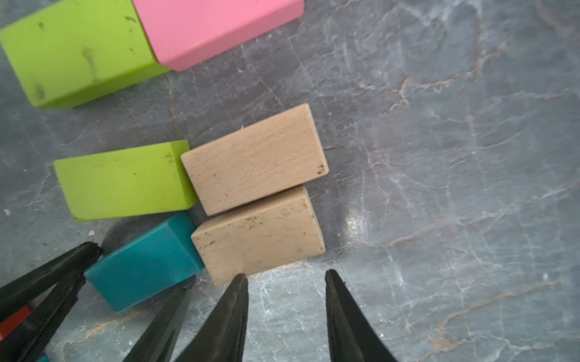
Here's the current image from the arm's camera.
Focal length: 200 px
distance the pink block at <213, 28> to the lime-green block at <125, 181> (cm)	7.5
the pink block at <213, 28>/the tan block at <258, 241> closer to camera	pink block
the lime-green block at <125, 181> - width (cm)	3.0
